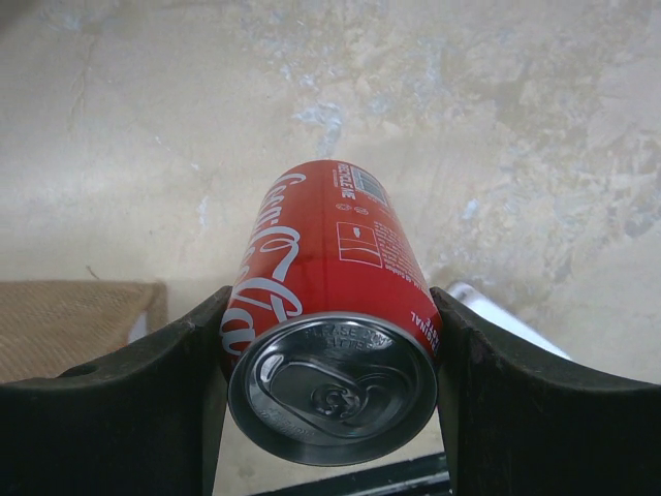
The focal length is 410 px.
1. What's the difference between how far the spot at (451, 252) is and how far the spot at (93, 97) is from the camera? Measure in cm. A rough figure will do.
6
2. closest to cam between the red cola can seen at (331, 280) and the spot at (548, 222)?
red cola can seen at (331, 280)
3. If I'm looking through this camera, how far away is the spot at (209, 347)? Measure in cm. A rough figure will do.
11
